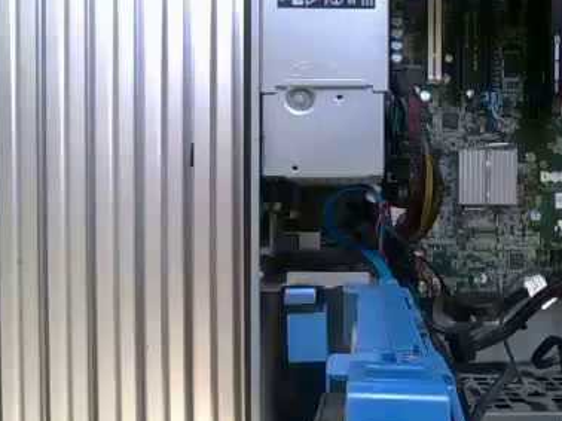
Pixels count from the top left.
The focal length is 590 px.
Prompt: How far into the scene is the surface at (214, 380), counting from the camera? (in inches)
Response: Approx. 19.0 inches

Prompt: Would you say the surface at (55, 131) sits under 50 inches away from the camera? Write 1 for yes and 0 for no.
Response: 1

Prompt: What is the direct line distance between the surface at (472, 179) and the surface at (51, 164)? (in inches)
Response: Approx. 13.2 inches

